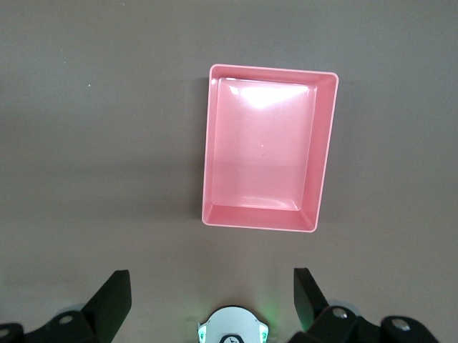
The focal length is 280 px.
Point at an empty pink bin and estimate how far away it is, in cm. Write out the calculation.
Location: (325, 158)
Edge pixels: (262, 228), (274, 69)
Size in pixels = sqrt((274 - 262)^2 + (228 - 69)^2) = 159 px
Real size: about 32.5 cm
Depth = focal length * real size / size in pixels = 280 * 32.5 / 159 = 57.2 cm
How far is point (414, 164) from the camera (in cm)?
64.3
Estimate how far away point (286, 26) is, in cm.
58.3
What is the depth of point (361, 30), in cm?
58.1
